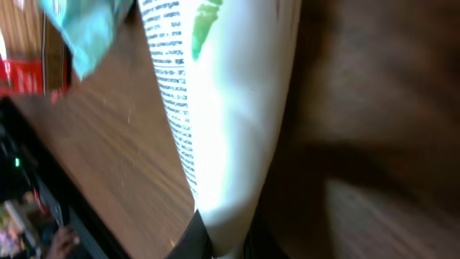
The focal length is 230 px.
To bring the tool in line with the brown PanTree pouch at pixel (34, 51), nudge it left.
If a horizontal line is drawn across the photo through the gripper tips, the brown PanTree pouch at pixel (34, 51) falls above it.
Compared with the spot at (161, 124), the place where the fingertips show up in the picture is lower.
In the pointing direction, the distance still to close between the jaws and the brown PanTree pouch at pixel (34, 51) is 4 in.
